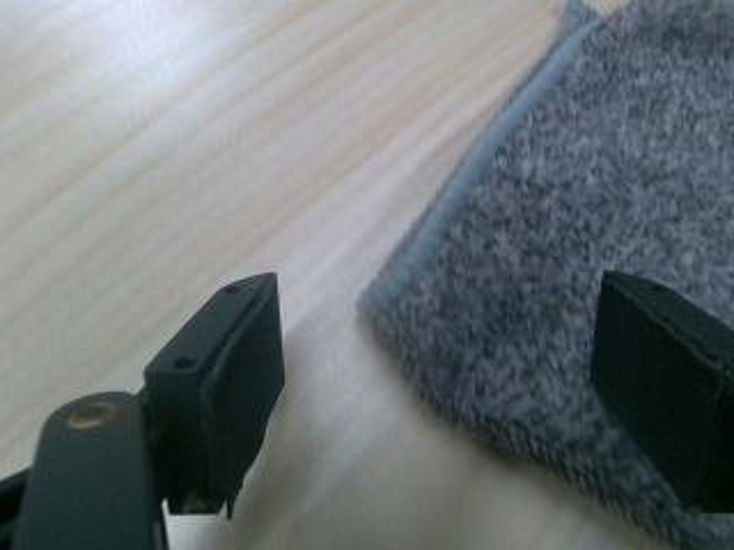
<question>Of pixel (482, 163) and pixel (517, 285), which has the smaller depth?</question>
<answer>pixel (517, 285)</answer>
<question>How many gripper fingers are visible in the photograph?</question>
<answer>Two gripper fingers</answer>
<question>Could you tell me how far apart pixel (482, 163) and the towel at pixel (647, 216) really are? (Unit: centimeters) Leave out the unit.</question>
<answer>4.1</answer>
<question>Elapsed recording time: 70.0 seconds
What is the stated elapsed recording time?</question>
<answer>The stated elapsed recording time is 70.0 seconds.</answer>
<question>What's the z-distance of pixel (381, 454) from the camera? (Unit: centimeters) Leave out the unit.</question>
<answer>10.9</answer>
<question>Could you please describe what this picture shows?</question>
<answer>The picture shows a close view of a folded, speckled grey cloth with a smooth bluish-grey edge lying on a pale wood-grain surface, with the black fingers of a gripper in the foreground.</answer>
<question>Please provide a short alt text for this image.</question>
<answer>A dark gripper is positioned over the corner of a speckled grey cloth on a light wood-grain surface.</answer>
